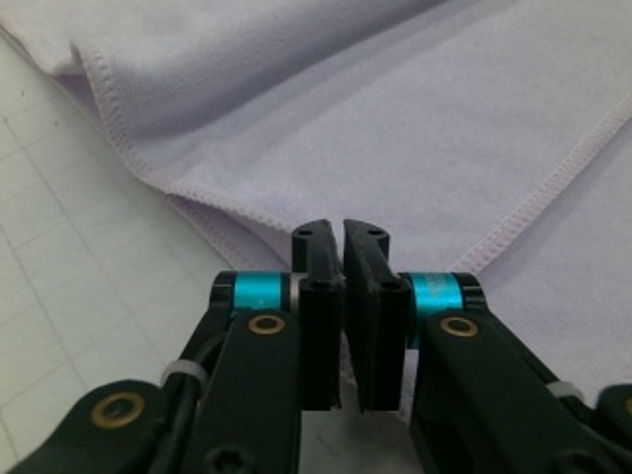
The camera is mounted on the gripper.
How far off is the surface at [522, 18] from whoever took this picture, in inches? The surface at [522, 18] sits about 8.2 in away.
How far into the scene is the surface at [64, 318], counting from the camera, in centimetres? That's 12.1 cm.
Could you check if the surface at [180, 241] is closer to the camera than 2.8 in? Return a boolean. false
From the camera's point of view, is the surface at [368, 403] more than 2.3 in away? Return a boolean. true
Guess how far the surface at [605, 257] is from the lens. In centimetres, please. 13.3 cm.
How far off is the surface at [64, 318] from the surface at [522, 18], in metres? About 0.231 m.
